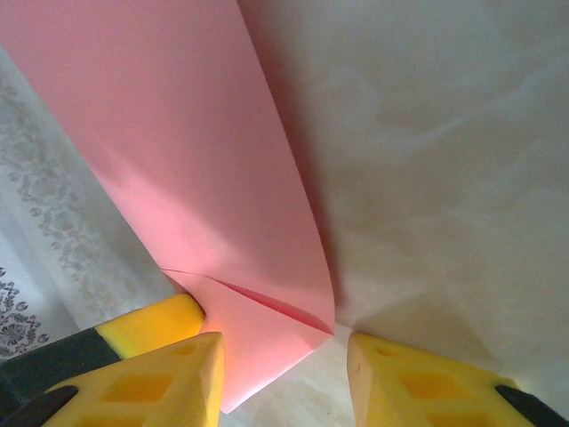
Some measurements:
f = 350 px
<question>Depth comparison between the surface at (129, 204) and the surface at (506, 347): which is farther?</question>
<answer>surface at (129, 204)</answer>
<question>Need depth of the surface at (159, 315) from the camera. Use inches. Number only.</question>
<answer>5.4</answer>
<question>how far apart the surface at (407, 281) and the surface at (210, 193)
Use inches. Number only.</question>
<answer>2.3</answer>
